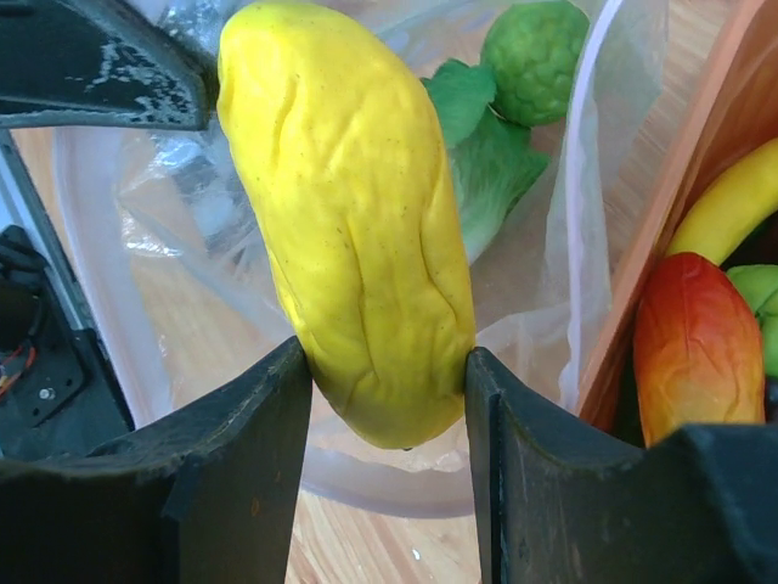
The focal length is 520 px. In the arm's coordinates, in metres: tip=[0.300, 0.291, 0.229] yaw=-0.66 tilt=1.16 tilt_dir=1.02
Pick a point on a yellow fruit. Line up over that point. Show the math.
Yellow fruit: at (355, 231)
Spot straight below the gripper: (388, 352)
Gap right in the image ≈ 0.006 m (measured in the arm's xy plane; from this camera angle, the point appears left of the landing spot)
Gap up in the image ≈ 0.020 m
Image right, in the arm's axes = (cos(yaw), sin(yaw)) = (cos(-0.66), sin(-0.66)) = (0.790, -0.613)
Image up, in the arm's axes = (-sin(yaw), cos(yaw)) = (0.613, 0.790)
Move = gap right * image right + gap up * image up = 0.006 * (0.790, -0.613) + 0.020 * (0.613, 0.790) = (0.017, 0.012) m
Goal = tip + move = (0.300, 0.291) + (0.017, 0.012) = (0.317, 0.303) m
Length of the move = sqrt(0.017^2 + 0.012^2) = 0.021 m
Lined up already (within 0.02 m)? 0.021 >= 0.02, so no
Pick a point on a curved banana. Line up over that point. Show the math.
Curved banana: at (750, 196)
Spot straight below the gripper: (388, 352)
Gap right in the image ≈ 0.150 m
Gap up in the image ≈ 0.092 m
Image right, in the arm's axes = (cos(yaw), sin(yaw)) = (cos(-0.66), sin(-0.66)) = (0.790, -0.613)
Image up, in the arm's axes = (-sin(yaw), cos(yaw)) = (0.613, 0.790)
Move = gap right * image right + gap up * image up = 0.150 * (0.790, -0.613) + 0.092 * (0.613, 0.790) = (0.175, -0.019) m
Goal = tip + move = (0.300, 0.291) + (0.175, -0.019) = (0.475, 0.272) m
Length of the move = sqrt(0.175^2 + (-0.019)^2) = 0.176 m
Lined up already (within 0.02 m)? 0.176 >= 0.02, so no
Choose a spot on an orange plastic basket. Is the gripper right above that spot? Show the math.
Orange plastic basket: at (739, 122)
Spot straight below the gripper: (388, 352)
Gap right in the image ≈ 0.149 m
Gap up in the image ≈ 0.131 m
Image right, in the arm's axes = (cos(yaw), sin(yaw)) = (cos(-0.66), sin(-0.66)) = (0.790, -0.613)
Image up, in the arm's axes = (-sin(yaw), cos(yaw)) = (0.613, 0.790)
Move = gap right * image right + gap up * image up = 0.149 * (0.790, -0.613) + 0.131 * (0.613, 0.790) = (0.198, 0.012) m
Goal = tip + move = (0.300, 0.291) + (0.198, 0.012) = (0.498, 0.303) m
Length of the move = sqrt(0.198^2 + 0.012^2) = 0.198 m
Lined up (within 0.02 m)? 0.198 >= 0.02, so no
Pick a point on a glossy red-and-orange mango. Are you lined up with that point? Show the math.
Glossy red-and-orange mango: at (697, 341)
Spot straight below the gripper: (388, 352)
Gap right in the image ≈ 0.100 m
Gap up in the image ≈ 0.011 m
Image right, in the arm's axes = (cos(yaw), sin(yaw)) = (cos(-0.66), sin(-0.66)) = (0.790, -0.613)
Image up, in the arm's axes = (-sin(yaw), cos(yaw)) = (0.613, 0.790)
Move = gap right * image right + gap up * image up = 0.100 * (0.790, -0.613) + 0.011 * (0.613, 0.790) = (0.086, -0.053) m
Goal = tip + move = (0.300, 0.291) + (0.086, -0.053) = (0.386, 0.238) m
Length of the move = sqrt(0.086^2 + (-0.053)^2) = 0.101 m
Lined up (within 0.02 m)? 0.101 >= 0.02, so no
